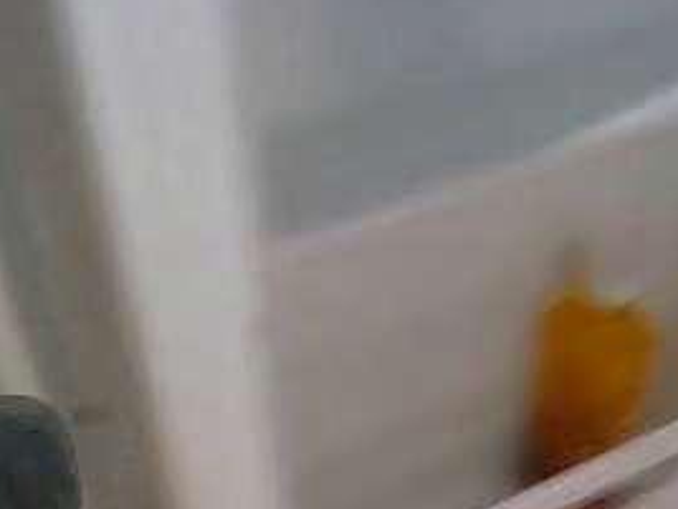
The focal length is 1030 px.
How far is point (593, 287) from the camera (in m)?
0.570
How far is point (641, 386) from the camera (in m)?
0.597
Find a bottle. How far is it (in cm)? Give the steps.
Pixel: (593, 348)
Edges: (535, 365), (651, 375)
Size in pixels = sqrt((651 - 535)^2 + (375 - 365)^2) = 116 px
Real size: about 6.8 cm
Distance = focal length * real size / size in pixels = 1030 * 6.8 / 116 = 60.4 cm
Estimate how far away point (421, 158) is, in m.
0.389
